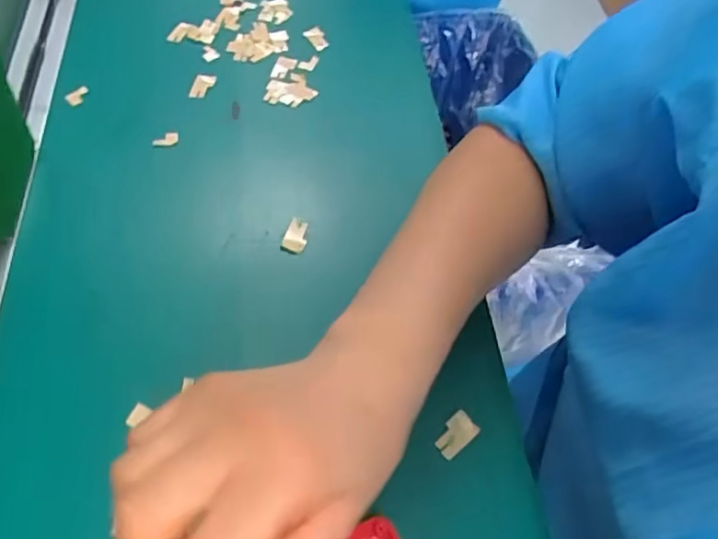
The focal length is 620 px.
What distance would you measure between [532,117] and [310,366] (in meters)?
0.188

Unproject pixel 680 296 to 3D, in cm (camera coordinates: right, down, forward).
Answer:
(13.2, 1.2, 27.4)

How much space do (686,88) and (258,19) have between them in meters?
0.387

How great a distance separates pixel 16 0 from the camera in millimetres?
671

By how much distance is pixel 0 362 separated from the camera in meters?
0.498

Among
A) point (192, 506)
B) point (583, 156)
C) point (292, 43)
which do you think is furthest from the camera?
point (292, 43)

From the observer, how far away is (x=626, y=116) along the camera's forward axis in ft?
1.002

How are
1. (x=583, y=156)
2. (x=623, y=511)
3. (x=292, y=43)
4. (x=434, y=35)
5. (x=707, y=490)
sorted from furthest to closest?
(x=434, y=35), (x=292, y=43), (x=583, y=156), (x=623, y=511), (x=707, y=490)

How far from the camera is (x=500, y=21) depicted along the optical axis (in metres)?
0.841

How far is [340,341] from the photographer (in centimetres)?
26.7

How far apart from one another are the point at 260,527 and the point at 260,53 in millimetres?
426

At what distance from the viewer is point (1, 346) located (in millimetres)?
498

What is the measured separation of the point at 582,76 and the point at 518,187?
62 mm

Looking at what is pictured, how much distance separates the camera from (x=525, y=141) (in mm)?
346

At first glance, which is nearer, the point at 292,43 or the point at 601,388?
the point at 601,388

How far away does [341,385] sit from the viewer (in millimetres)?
239

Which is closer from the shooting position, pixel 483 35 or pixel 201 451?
pixel 201 451

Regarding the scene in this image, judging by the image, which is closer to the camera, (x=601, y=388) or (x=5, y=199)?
(x=601, y=388)

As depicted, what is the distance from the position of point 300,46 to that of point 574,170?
0.951 ft

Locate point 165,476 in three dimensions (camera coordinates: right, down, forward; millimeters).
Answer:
(-62, 66, 190)

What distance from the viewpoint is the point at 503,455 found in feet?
1.258

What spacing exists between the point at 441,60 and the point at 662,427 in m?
0.668

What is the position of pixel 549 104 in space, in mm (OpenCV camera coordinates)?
(97, -85, 339)
